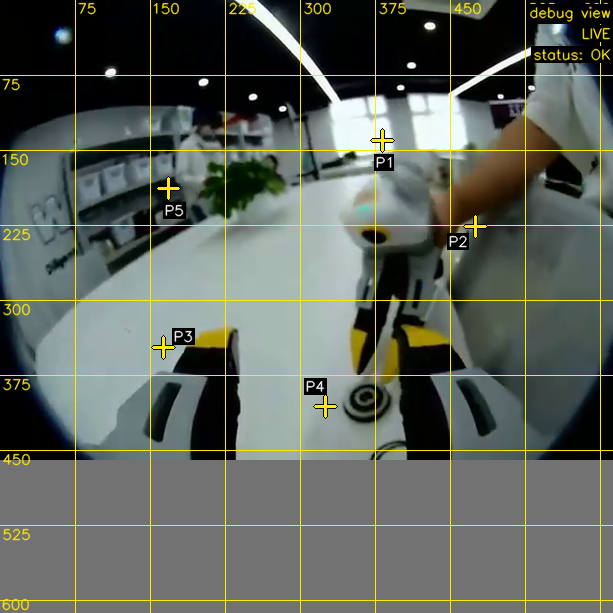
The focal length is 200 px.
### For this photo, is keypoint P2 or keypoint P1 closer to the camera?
keypoint P2

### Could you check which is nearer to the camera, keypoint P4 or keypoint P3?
keypoint P4

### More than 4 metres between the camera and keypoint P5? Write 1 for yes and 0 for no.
0

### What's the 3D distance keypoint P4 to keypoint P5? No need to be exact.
roughly 3.04 metres

